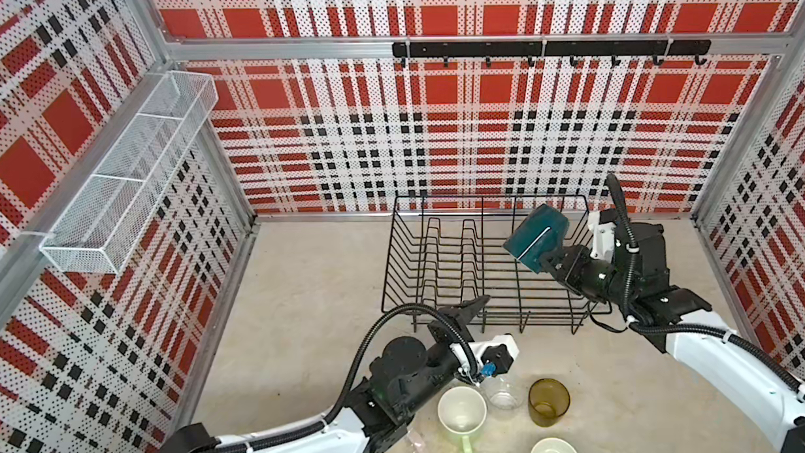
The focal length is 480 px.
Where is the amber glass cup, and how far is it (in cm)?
(549, 400), 90.1 cm
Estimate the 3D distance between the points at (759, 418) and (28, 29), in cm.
101.4
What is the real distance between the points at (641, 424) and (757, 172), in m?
0.613
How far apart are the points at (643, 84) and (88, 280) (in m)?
1.076
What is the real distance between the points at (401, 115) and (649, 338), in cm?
71.5
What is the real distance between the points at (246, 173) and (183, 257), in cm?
27.1
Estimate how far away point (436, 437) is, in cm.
87.5
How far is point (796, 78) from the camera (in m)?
0.934
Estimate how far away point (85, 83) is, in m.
0.741
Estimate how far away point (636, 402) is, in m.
0.909
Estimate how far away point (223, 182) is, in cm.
113.9
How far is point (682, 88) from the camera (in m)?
1.005
